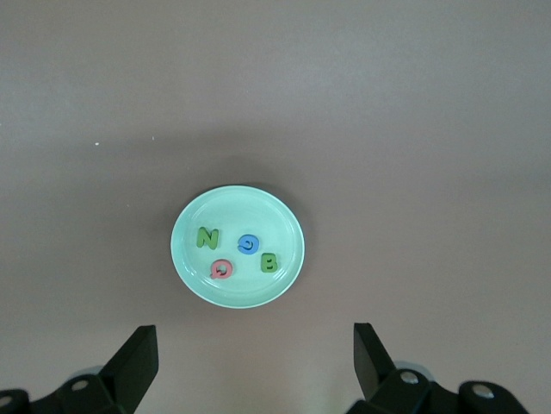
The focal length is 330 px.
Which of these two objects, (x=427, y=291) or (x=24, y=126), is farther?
(x=427, y=291)

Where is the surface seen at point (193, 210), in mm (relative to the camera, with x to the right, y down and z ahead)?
(-122, 2, 484)

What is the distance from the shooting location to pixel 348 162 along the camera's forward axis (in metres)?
0.483

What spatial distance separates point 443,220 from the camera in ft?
1.676

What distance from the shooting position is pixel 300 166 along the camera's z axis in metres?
0.484

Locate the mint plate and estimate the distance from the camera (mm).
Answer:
[238, 205], 496 mm

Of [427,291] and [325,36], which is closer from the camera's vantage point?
[325,36]

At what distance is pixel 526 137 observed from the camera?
474 millimetres

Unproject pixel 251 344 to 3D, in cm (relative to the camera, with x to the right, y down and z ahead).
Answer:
(-4.4, 23.5, 57.5)

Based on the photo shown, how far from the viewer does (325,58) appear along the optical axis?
44.1cm

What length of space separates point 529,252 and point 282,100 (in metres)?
0.457

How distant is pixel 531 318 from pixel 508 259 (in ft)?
0.423

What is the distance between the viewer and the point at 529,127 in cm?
47.0

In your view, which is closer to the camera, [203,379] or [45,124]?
[45,124]

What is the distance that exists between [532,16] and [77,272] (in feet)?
2.450

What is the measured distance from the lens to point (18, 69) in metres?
0.441

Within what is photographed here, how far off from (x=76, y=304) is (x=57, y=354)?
4.42 inches

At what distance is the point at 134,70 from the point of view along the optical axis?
1.455ft
